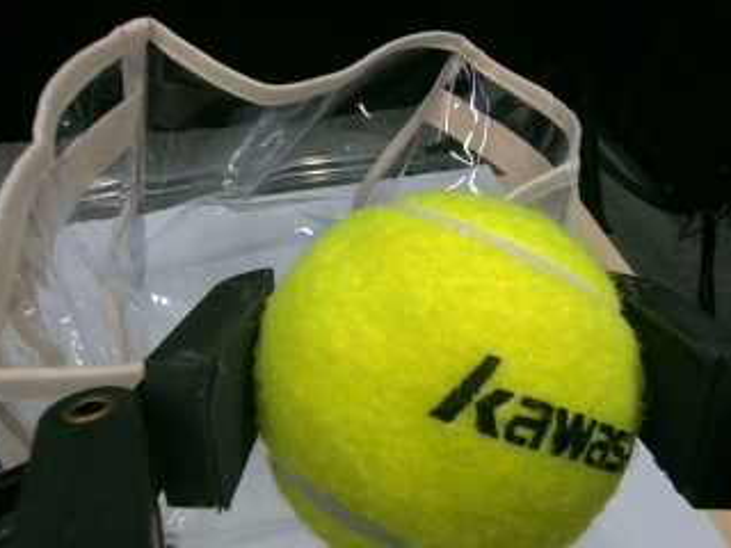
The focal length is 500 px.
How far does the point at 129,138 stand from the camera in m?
0.26

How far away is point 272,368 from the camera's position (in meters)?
0.08

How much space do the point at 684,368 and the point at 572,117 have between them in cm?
24.5

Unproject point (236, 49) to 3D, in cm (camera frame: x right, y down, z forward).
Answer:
(-27.2, -47.7, 106.6)

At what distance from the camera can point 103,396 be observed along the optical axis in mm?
66

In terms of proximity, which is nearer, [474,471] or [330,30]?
[474,471]

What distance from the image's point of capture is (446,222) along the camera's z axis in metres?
0.07

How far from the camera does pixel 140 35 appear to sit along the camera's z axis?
0.754 ft

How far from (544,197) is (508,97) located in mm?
148

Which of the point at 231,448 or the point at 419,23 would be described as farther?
the point at 419,23

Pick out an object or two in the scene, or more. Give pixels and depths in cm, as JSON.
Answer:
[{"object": "ball", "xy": [448, 366], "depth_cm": 6.4}]

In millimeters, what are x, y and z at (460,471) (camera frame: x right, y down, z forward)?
(13, 26, 65)

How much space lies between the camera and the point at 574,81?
51.79 inches

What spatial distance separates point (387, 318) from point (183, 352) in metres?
0.03

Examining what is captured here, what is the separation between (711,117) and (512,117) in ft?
4.07

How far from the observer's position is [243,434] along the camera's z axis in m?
0.08

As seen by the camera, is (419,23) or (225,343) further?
(419,23)

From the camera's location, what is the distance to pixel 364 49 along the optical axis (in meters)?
1.15
